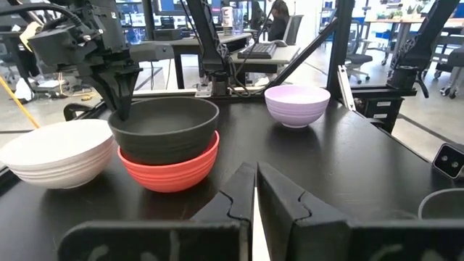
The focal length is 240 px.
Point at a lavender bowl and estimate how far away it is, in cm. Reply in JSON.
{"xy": [301, 97], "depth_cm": 60.9}
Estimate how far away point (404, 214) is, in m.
0.315
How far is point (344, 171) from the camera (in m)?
0.408
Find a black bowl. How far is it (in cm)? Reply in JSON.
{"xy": [163, 136], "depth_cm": 27.8}
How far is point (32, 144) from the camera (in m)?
0.385
